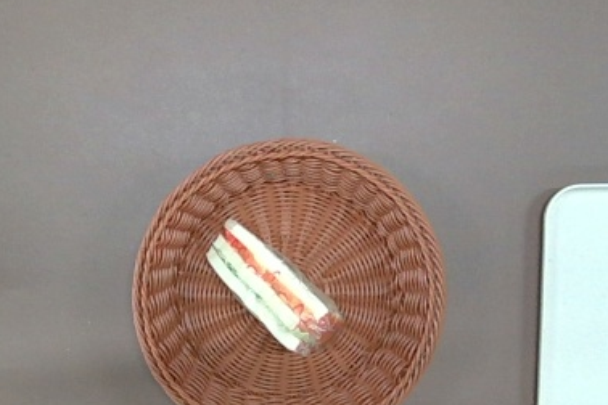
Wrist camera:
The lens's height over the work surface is 63.3 centimetres.
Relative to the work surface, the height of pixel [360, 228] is 1.6 centimetres.
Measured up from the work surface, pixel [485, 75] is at 0.0 centimetres.
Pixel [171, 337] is 2.9 centimetres above the work surface.
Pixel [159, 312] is 3.8 centimetres above the work surface.
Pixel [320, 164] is 4.6 centimetres above the work surface.
